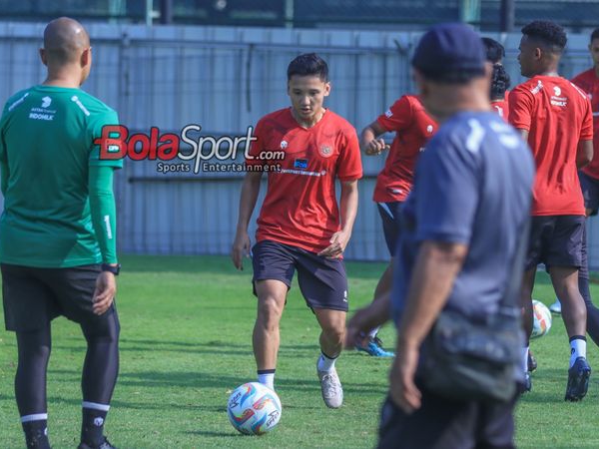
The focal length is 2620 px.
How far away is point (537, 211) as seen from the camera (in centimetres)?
1570

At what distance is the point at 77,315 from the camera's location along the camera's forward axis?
1222 centimetres

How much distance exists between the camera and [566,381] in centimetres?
1712

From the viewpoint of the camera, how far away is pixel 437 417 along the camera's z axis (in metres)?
7.77

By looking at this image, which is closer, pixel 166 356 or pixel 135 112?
pixel 166 356

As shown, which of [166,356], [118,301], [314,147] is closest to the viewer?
[314,147]

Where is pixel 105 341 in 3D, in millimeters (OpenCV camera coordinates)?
(-913, 552, 12299)

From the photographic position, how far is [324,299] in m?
15.3

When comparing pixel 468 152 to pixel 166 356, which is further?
pixel 166 356

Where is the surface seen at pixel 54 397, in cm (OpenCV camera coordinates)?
(-148, 105, 1578)

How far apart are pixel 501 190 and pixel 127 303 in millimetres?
18674

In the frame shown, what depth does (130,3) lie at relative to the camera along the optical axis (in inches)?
1541

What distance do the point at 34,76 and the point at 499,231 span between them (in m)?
30.1

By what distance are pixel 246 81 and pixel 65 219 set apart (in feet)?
80.4

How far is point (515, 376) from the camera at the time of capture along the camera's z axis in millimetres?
7770

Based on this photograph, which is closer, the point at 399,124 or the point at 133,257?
the point at 399,124

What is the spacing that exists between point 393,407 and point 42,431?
427cm

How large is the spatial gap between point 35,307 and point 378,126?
5150 mm

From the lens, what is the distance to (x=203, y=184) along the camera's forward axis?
36.8 meters

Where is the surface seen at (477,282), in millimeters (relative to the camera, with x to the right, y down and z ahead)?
(524, 172, 7699)

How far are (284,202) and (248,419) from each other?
2193mm

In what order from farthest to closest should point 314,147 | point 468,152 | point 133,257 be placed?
point 133,257
point 314,147
point 468,152

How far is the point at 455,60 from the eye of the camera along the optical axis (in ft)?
25.5
